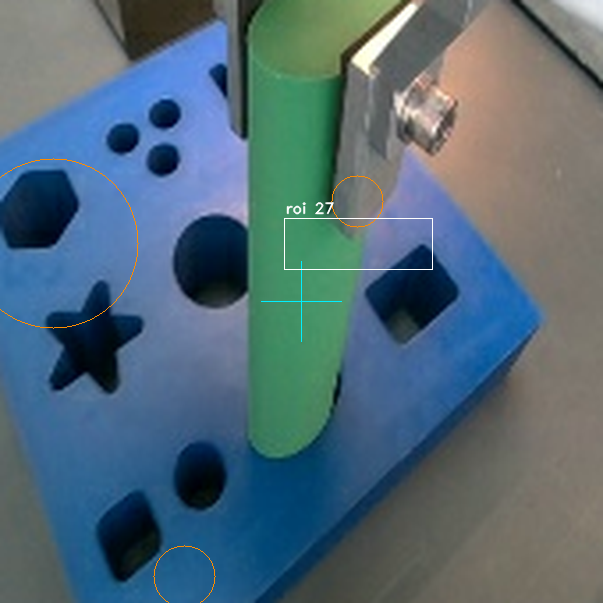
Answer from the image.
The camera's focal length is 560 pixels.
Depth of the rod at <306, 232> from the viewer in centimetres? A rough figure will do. 15 cm
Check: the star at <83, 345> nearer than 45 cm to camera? yes
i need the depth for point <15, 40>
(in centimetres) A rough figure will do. 40 cm
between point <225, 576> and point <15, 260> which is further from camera point <15, 260>
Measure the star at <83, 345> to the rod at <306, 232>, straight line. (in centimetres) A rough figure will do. 17 cm
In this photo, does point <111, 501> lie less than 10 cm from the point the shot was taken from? no
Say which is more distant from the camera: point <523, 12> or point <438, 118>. point <523, 12>
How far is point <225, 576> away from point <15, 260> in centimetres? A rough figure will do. 16 cm
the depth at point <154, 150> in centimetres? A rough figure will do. 31 cm
